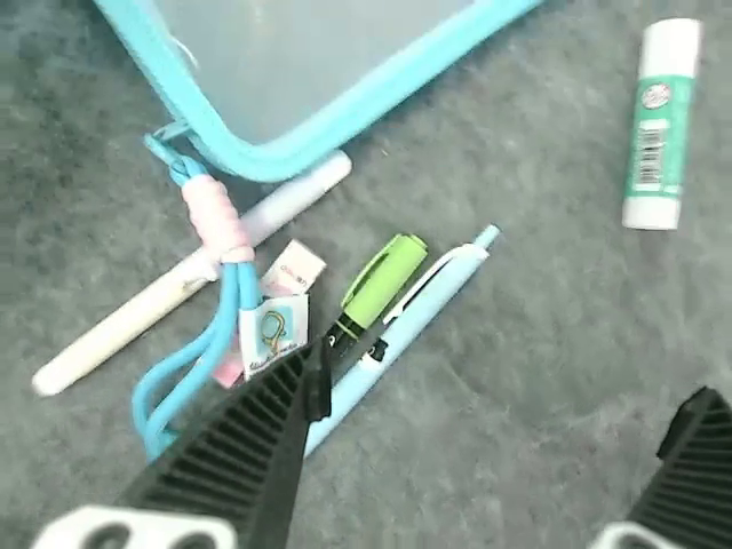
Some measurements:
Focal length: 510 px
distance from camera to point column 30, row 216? 192 millimeters
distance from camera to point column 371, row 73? 202 millimeters
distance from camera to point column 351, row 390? 205 millimeters
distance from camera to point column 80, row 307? 196 millimeters
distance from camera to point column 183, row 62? 195 millimeters
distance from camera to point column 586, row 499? 227 millimeters
